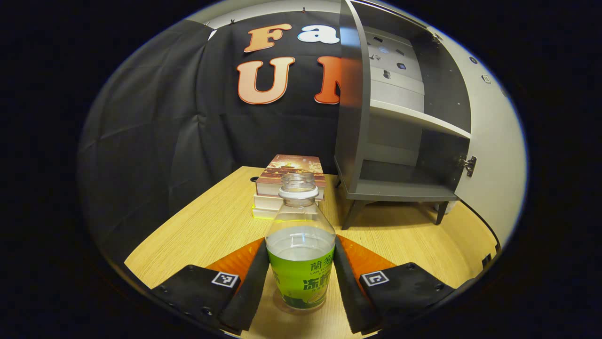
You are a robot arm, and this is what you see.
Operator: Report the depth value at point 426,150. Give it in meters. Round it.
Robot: approx. 0.42 meters
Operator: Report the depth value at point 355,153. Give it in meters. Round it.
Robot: approx. 0.26 meters
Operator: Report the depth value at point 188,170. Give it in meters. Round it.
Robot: approx. 0.66 meters
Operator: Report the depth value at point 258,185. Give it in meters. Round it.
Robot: approx. 0.37 meters
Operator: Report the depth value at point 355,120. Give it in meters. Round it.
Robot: approx. 0.27 meters
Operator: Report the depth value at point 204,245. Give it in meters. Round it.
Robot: approx. 0.25 meters
